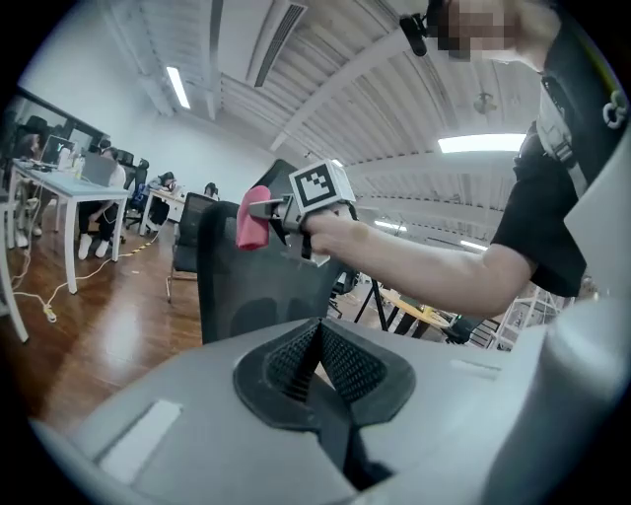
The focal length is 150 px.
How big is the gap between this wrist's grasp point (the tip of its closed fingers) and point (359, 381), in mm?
51

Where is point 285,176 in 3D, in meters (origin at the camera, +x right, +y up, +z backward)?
(-0.093, 0.212, -0.402)

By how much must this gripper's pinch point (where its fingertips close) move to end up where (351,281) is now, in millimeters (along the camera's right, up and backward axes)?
(497, -432, -2064)

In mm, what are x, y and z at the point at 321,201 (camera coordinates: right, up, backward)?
(6, 69, -210)

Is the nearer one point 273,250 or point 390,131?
point 273,250

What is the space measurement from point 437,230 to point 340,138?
3.849 meters

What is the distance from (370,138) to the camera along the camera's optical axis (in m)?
2.078

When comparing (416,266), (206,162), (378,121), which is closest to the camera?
(416,266)

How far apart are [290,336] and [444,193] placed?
364.2 cm

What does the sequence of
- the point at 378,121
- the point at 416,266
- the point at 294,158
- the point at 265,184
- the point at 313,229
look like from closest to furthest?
the point at 416,266 → the point at 313,229 → the point at 265,184 → the point at 378,121 → the point at 294,158

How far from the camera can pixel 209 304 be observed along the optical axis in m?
0.280

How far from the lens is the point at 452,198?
7.721ft

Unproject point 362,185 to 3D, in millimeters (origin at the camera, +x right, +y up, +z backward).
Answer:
(1234, 1758, -3865)

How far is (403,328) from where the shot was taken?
1551mm

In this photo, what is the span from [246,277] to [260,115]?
11.475ft

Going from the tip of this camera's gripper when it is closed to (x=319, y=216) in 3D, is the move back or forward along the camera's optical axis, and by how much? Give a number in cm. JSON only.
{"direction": "forward", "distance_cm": 11.3}

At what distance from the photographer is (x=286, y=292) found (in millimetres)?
436

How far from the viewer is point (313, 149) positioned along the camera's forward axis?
3.097m

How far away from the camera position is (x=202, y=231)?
27.9 cm

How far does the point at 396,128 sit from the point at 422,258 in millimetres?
2446

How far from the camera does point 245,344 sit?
7.0cm

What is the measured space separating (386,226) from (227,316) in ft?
15.818

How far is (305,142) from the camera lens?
2.895 metres

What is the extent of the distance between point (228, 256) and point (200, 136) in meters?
4.058

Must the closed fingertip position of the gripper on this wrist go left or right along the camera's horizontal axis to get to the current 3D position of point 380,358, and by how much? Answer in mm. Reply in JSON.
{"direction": "right", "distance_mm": 22}

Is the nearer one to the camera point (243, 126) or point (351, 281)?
point (351, 281)

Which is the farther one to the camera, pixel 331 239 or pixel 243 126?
pixel 243 126
